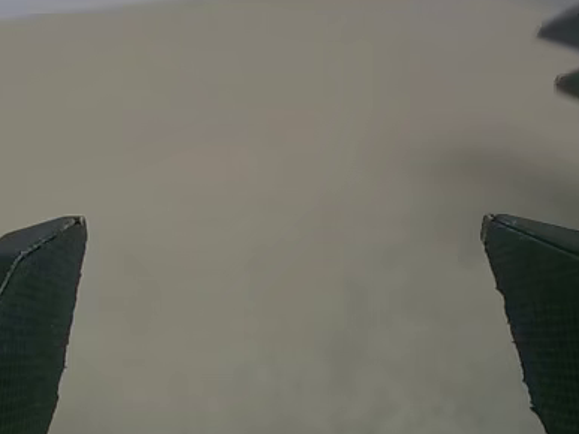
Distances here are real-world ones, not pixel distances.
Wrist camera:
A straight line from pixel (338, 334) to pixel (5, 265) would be 6.8 in long.
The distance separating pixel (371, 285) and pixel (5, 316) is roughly 7.8 in.
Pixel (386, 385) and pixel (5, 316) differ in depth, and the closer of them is pixel (5, 316).
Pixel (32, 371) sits 2.9 in from the camera.
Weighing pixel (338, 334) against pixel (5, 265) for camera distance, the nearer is pixel (5, 265).
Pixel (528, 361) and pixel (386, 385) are 4.9 in apart.
